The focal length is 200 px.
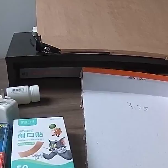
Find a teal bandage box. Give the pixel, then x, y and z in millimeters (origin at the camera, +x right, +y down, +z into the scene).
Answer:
(42, 153), at (-45, 75, 213)

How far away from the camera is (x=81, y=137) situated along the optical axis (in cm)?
28.6

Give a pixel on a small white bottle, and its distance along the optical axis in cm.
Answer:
(24,94), 33.1 cm

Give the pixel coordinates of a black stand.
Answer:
(69, 61)

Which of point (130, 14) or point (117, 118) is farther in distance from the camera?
point (130, 14)

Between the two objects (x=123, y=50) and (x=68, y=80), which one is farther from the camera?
(x=68, y=80)

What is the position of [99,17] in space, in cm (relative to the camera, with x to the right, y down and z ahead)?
(3.7, -14.2, 42.4)

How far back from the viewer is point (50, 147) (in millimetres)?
221

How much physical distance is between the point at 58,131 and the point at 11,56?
6.93 inches

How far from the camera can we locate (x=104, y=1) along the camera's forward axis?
0.454 meters

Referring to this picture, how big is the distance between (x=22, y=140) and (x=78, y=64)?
230 mm

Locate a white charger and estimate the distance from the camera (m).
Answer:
(3,110), 0.268 m

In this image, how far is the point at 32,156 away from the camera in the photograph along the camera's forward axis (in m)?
0.207

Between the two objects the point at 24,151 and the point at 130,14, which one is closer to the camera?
the point at 24,151

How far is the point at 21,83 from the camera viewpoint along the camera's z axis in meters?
0.412

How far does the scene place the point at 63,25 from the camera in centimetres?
39.5

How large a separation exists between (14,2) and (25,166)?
17.52 inches

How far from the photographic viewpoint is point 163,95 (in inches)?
16.05

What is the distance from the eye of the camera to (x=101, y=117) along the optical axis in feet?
1.083

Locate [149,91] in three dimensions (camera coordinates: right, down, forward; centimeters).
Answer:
(13.3, 1.0, 40.6)
